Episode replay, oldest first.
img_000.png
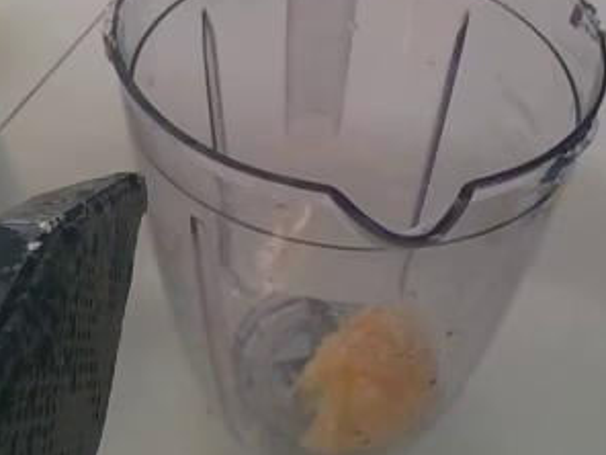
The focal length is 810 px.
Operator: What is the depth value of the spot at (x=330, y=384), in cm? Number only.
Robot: 24.4
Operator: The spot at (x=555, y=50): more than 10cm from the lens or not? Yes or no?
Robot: yes
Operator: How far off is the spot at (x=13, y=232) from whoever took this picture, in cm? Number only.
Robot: 7.3
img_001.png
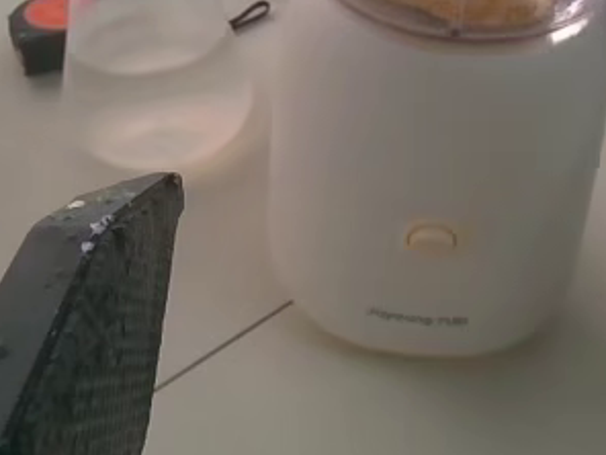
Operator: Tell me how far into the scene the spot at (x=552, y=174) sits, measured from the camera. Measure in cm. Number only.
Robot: 28.6
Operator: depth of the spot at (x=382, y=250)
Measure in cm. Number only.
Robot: 30.2
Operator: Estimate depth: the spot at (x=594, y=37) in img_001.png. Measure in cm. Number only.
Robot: 26.0
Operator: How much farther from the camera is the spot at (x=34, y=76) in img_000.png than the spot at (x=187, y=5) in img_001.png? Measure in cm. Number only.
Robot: 8.3
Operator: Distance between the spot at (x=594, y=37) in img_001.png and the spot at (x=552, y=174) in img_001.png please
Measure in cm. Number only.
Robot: 5.2
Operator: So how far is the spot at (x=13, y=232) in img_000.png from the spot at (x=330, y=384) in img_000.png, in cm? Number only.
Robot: 18.0
